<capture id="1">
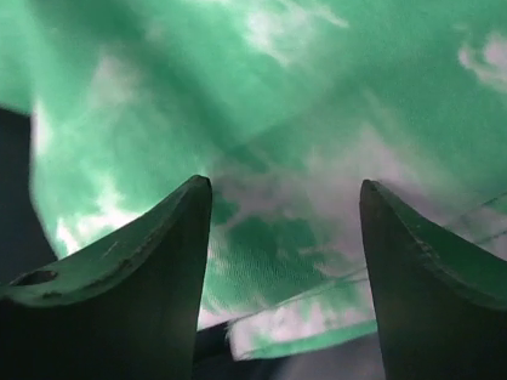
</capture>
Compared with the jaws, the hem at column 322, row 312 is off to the right.
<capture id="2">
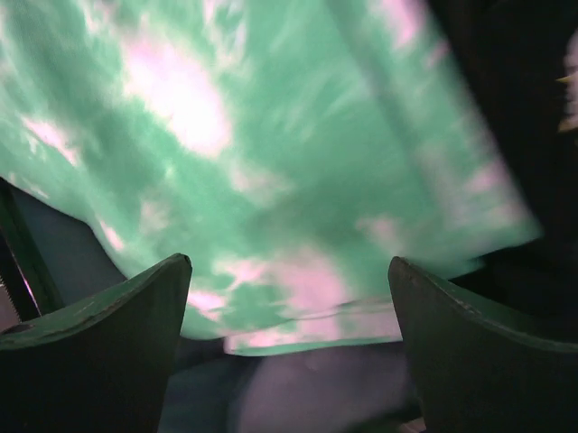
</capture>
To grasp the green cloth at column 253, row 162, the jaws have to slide left.
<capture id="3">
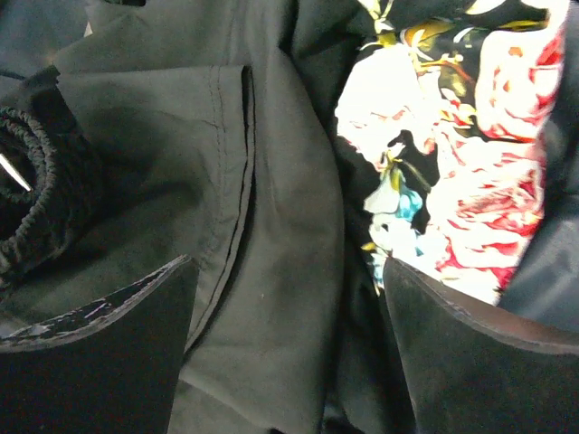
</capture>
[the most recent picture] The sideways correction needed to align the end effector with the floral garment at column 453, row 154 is 7.0 centimetres to the right.
